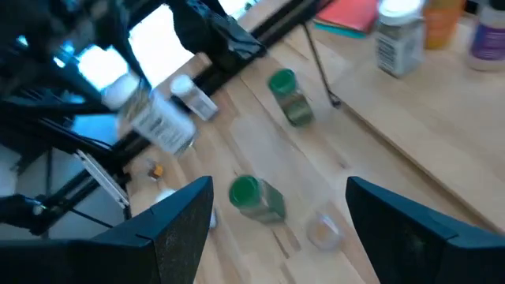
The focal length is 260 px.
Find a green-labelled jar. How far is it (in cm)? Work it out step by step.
Pixel: (256, 198)
Opposite edges: (251, 217), (265, 181)
Size in pixels = sqrt((265 - 251)^2 + (217 - 181)^2) = 39 px
Physical size: about 5.2 cm
Depth = focal length * physical size / size in pixels = 260 * 5.2 / 39 = 34.7 cm
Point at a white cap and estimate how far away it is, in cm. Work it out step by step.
Pixel: (404, 15)
Opposite edges: (379, 13), (420, 13)
Size in pixels = 420 - 379 = 41 px
Physical size: about 4.5 cm
Depth = focal length * physical size / size in pixels = 260 * 4.5 / 41 = 28.5 cm
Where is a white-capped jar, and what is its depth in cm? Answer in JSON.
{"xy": [158, 121], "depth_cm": 28.5}
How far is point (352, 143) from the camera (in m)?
0.405
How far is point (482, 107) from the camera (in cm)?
30.8
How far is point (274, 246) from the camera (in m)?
0.384
